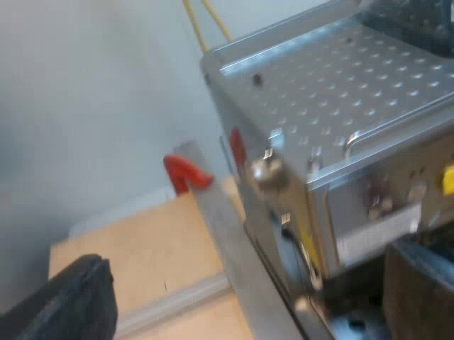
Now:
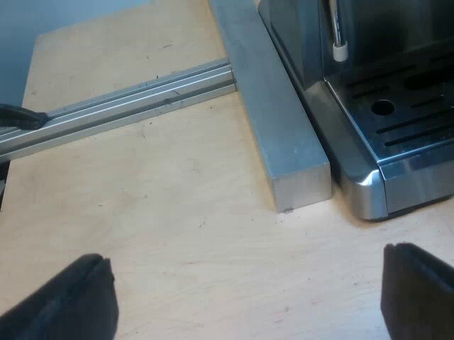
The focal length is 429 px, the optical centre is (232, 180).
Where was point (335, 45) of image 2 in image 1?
[312, 278]
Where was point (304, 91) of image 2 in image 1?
[293, 307]
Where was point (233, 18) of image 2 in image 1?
[224, 234]
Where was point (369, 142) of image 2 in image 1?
out of view
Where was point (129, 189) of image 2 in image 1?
out of view
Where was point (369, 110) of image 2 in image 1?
[346, 328]
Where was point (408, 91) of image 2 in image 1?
[373, 307]
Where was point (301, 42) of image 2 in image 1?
[285, 277]
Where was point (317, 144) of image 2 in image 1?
out of view
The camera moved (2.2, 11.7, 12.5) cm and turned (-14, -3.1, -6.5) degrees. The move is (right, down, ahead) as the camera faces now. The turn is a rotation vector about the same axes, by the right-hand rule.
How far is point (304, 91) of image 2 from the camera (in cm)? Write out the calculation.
In image 1: (293, 307)
Lens distortion: small
Corrected for the turn = (293, 307) rotated by (14, 3.1, 6.5) degrees = (305, 207)
Disparity in y = 207 - 91 = 116 px
Pixels from centre = 207 - 180 = 27 px
Depth = (focal length · move down - pixels from centre · move ahead) / disparity = (429 · 11.7 - 27 · 12.5) / 116 = (5019.3 - 337.5) / 116 = 4681.8 / 116 = 40.4 cm
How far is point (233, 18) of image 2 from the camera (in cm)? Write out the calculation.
In image 1: (224, 234)
Lens distortion: small
Corrected for the turn = (224, 234) rotated by (14, 3.1, 6.5) degrees = (247, 129)
Disparity in y = 129 - 18 = 111 px
Pixels from centre = 129 - 180 = -51 px
Depth = (focal length · move down - pixels from centre · move ahead) / disparity = (429 · 11.7 - (-51) · 12.5) / 111 = (5019.3 - (-637.5)) / 111 = 5656.8 / 111 = 51.0 cm
